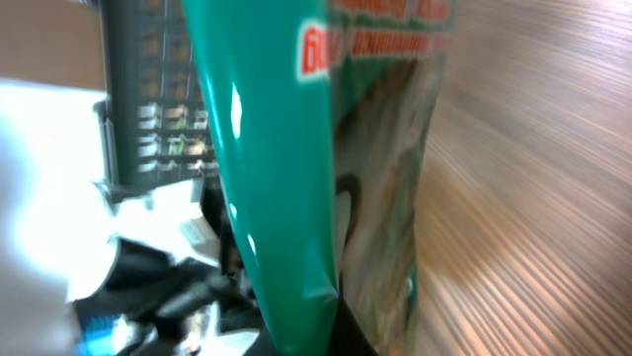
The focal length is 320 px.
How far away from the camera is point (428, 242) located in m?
0.305

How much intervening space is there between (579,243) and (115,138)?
360 millimetres

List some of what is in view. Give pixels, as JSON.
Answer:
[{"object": "green bag", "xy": [295, 148]}]

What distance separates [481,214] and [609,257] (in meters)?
0.082

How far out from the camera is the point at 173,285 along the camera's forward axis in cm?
30.1

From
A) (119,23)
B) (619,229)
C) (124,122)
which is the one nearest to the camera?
(619,229)

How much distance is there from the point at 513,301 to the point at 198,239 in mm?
247

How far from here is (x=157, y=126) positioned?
290 millimetres

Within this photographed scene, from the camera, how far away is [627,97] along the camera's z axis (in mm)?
181

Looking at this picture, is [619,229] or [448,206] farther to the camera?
[448,206]

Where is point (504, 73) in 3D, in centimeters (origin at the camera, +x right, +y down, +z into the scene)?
(14.5, -7.8, 24.2)

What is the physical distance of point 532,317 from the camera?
22.3 centimetres

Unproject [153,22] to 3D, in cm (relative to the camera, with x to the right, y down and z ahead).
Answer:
(-12.9, -12.5, 25.8)

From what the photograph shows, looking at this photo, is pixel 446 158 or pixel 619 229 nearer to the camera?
pixel 619 229

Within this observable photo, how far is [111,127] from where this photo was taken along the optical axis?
27.7cm

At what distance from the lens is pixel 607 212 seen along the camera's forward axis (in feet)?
0.617

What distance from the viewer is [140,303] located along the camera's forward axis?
28.4 centimetres

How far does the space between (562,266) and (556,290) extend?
0.017 meters
